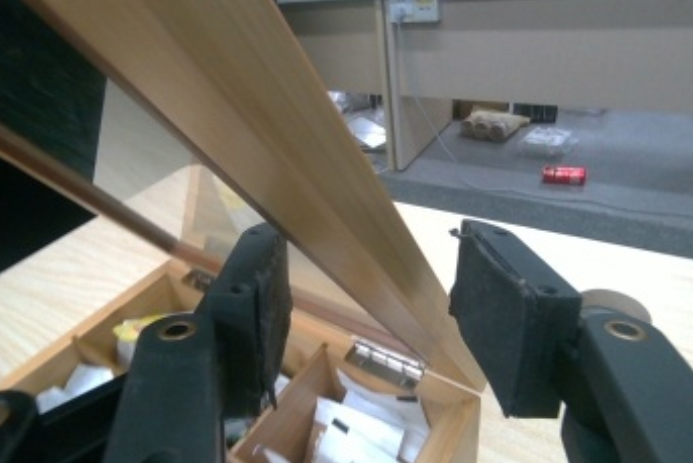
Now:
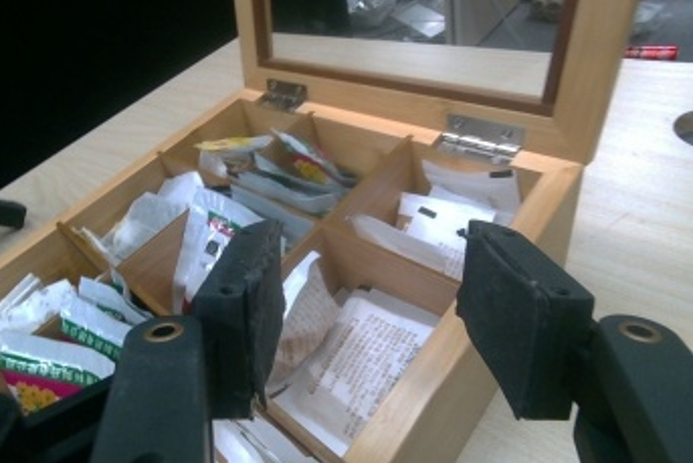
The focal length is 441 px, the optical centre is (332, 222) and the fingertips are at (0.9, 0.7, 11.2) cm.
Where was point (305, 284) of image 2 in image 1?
out of view
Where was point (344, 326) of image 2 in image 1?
out of view
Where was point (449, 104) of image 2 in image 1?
[354, 323]
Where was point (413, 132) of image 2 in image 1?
[327, 338]
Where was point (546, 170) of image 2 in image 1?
[447, 402]
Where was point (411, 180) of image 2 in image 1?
[327, 386]
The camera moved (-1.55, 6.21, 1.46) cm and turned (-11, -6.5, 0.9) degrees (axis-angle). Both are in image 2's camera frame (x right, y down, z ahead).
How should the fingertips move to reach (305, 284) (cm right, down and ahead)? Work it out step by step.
In image 1: out of view, so can't triangulate
Estimated depth ≈ 16.4 cm
Right of the camera = (x - centre x) · depth / focal length = (305 - 332) · 16.4 / 441 = -1.0 cm
Down from the camera = (y - centre y) · depth / focal length = (284 - 222) · 16.4 / 441 = 2.3 cm
Offset = (right, down, depth) - fingertips = (-1.0, 2.3, 16.4) - (0.9, 0.7, 11.2) = (-1.9, 1.6, 5.2) cm
Is that point where the fingertips would close? no
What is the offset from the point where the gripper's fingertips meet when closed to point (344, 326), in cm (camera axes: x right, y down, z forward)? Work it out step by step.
In image 1: out of view, so can't triangulate
Estimated depth ≈ 18.9 cm
Right of the camera = (x - centre x) · depth / focal length = (344 - 332) · 18.9 / 441 = 0.5 cm
Down from the camera = (y - centre y) · depth / focal length = (326 - 222) · 18.9 / 441 = 4.5 cm
Offset = (right, down, depth) - fingertips = (0.5, 4.5, 18.9) - (0.9, 0.7, 11.2) = (-0.4, 3.8, 7.7) cm
Is that point where the fingertips would close? no
